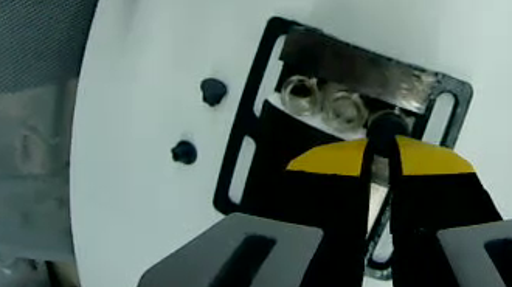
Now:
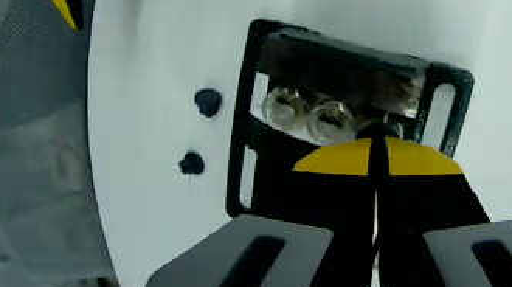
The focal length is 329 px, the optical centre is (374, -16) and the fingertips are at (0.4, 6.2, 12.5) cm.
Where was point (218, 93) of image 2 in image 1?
[223, 83]
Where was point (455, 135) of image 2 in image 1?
[451, 141]
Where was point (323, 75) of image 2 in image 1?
[339, 64]
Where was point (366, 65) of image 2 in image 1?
[381, 61]
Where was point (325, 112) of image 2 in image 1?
[338, 102]
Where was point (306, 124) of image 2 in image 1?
[319, 113]
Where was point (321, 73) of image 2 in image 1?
[338, 63]
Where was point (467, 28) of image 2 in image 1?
[467, 42]
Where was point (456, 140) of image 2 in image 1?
[453, 145]
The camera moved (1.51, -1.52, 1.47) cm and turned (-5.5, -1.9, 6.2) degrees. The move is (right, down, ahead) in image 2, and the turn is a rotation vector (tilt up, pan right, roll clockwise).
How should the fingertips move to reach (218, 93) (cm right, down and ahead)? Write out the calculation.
Match in image 1: (223, 83)
Lens distortion: too large to triangulate
Depth ≈ 19.4 cm
Right of the camera ≈ -10.4 cm
Down from the camera ≈ 7.2 cm
Offset = (right, down, depth) - fingertips = (-10.4, 7.2, 19.4) - (0.4, 6.2, 12.5) = (-10.8, 1.0, 6.9) cm
Is that point where the fingertips would close? no
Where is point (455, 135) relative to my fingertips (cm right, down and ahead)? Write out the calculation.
Match in image 1: (451, 141)
Lens distortion: large, but it mostly cancels out here
Without the rotation = (451, 141) rotated by (5.5, 1.9, -6.2) degrees = (474, 96)
Parallax in y = 96 - 135 = -39 px
Pixels from centre = 96 - (-16) = 112 px
Depth = (focal length * move down - pixels from centre * move ahead) / parallax = (329 * (-1.52) - 112 * 1.47) / (-39) = (-500.08 - 164.64) / (-39) = -664.72 / (-39) = 17.0 cm
Right of the camera ≈ 4.7 cm
Down from the camera ≈ 8.6 cm
Offset = (right, down, depth) - fingertips = (4.7, 8.6, 17.0) - (0.4, 6.2, 12.5) = (4.3, 2.4, 4.5) cm
Is that point where the fingertips would close? no
